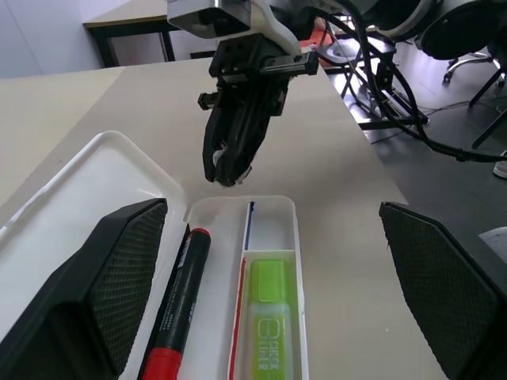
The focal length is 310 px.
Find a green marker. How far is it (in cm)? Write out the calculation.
Location: (270, 336)
Endpoints: (248, 319), (290, 319)
Size in pixels = 290 - 248 = 42 px
Actual size: about 2.5 cm
Distance = focal length * actual size / size in pixels = 310 * 2.5 / 42 = 18.5 cm
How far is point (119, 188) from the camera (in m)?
0.22
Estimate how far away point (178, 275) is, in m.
0.21
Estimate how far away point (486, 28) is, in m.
0.26
